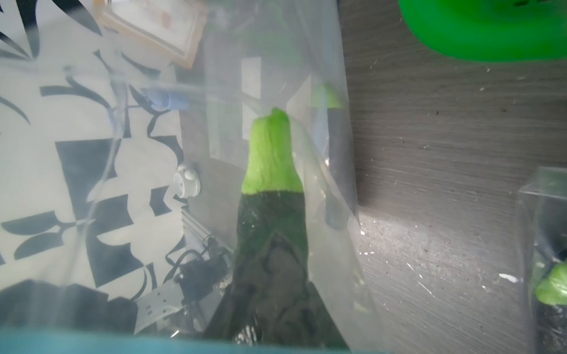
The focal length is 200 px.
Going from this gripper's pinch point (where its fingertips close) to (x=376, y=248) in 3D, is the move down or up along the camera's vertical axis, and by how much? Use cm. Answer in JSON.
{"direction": "down", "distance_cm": 3.8}

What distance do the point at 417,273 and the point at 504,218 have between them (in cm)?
10.0

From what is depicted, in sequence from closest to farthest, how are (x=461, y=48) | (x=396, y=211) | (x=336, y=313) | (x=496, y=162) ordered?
(x=461, y=48)
(x=496, y=162)
(x=396, y=211)
(x=336, y=313)

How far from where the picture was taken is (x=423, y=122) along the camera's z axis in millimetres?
206

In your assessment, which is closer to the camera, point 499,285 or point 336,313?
point 499,285

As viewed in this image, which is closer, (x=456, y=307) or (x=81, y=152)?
(x=456, y=307)

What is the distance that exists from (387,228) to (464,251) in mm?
71

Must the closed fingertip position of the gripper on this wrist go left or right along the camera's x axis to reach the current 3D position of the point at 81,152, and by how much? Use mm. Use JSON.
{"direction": "left", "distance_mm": 450}

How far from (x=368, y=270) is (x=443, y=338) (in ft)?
0.315

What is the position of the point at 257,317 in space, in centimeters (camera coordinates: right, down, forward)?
(-0.5, 4.4, 6.7)

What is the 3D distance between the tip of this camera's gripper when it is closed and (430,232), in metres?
0.216

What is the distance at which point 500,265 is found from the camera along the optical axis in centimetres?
18.7

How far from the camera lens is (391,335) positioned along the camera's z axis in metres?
0.276

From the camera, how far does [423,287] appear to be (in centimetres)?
23.7

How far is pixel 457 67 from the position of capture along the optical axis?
18.1cm

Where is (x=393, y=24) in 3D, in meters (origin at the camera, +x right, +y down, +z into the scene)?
(0.127, -0.152, 0.208)

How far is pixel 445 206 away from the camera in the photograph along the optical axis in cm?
20.7

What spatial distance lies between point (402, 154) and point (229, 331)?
0.234 meters

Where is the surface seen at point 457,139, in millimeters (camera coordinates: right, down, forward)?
(178, -35, 191)

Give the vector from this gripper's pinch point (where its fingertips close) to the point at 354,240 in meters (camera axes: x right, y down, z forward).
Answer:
(0.117, 0.033, 0.190)

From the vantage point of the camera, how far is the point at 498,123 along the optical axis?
170 millimetres

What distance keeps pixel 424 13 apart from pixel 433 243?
21.0cm

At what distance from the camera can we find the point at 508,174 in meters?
0.172

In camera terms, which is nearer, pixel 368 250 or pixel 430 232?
pixel 430 232

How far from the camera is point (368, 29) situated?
225mm

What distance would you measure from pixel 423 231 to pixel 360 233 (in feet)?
0.244

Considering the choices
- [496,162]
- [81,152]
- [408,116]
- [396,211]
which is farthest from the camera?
[81,152]
